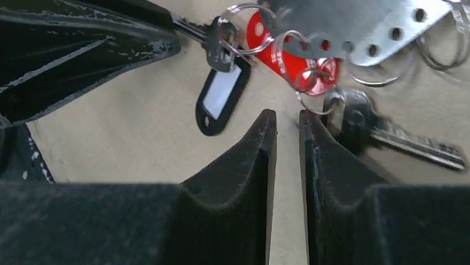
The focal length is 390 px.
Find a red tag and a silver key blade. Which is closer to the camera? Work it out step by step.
Red tag: pixel (327, 64), depth ≈ 14.4 cm
Silver key blade: pixel (440, 152), depth ≈ 12.2 cm
Compare the depths: 12.2 < 14.4
Closer to the camera: silver key blade
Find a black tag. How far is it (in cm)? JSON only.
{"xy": [215, 102], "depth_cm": 18.1}
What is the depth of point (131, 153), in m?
0.234
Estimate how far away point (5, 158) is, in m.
0.349
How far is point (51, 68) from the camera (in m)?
0.161
